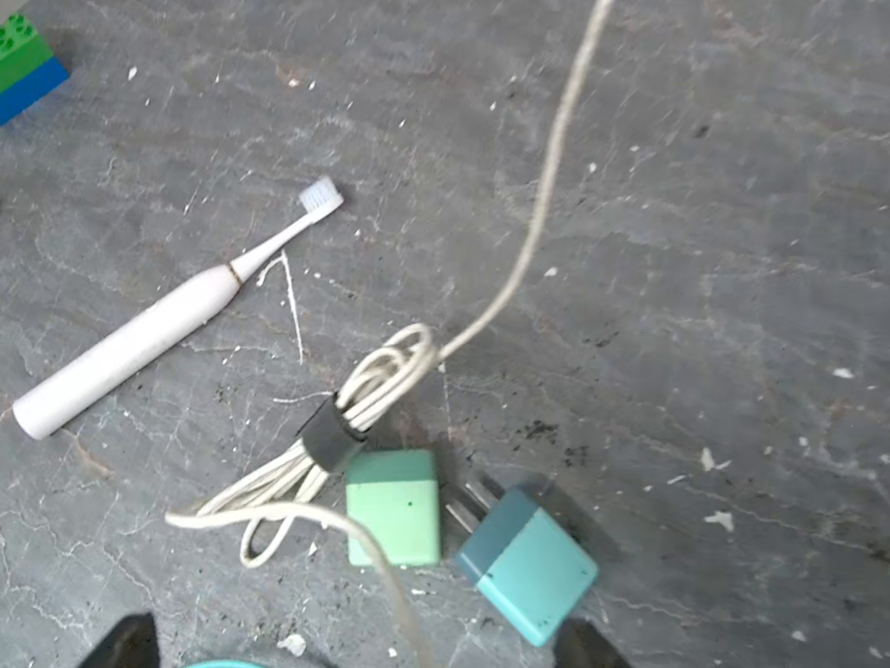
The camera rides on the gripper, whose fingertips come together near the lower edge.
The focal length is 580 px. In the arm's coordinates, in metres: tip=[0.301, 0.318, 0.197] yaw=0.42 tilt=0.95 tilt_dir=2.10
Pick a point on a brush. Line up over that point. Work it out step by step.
Brush: at (187, 307)
Where the gripper would land: (426, 638)
Gap right in the picture ≈ -0.124 m
Gap up in the picture ≈ 0.149 m
Picture right, in the arm's axes = (cos(yaw), sin(yaw)) = (cos(0.42), sin(0.42)) = (0.913, 0.408)
Picture up, in the arm's axes = (-sin(yaw), cos(yaw)) = (-0.408, 0.913)
Move = gap right × picture right + gap up × picture up = -0.124 × (0.913, 0.408) + 0.149 × (-0.408, 0.913) = (-0.174, 0.085) m
Goal = tip + move = (0.301, 0.318) + (-0.174, 0.085) = (0.127, 0.403) m
Length of the move = √((-0.174)² + 0.085²) = 0.194 m
Lined up before moving (within 0.02 m)? 0.194 ≥ 0.02, so no
